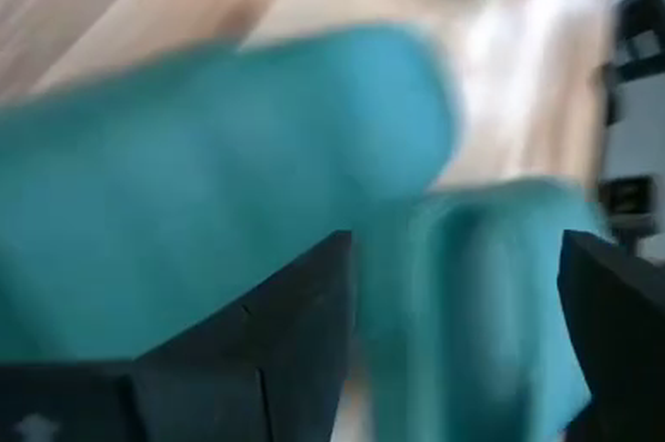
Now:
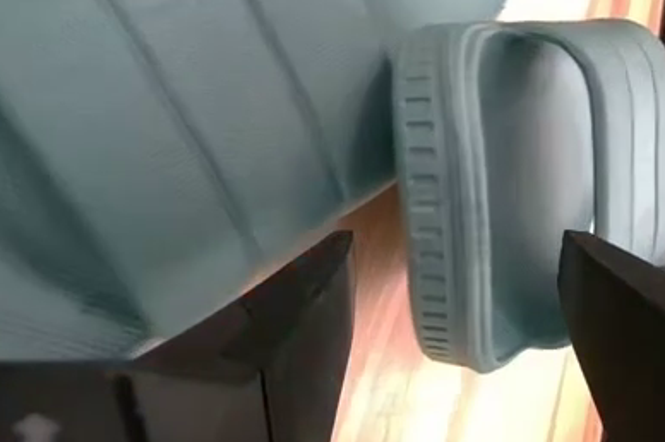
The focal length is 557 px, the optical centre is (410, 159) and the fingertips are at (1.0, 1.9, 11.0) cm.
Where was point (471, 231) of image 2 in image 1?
[425, 368]
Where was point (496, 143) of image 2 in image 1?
[447, 303]
